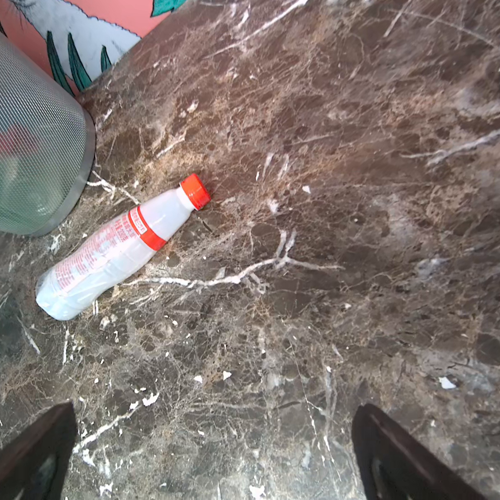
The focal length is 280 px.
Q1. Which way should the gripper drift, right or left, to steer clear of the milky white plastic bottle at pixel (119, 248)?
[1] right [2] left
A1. [1] right

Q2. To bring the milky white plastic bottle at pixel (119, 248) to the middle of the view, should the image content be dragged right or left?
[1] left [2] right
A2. [2] right

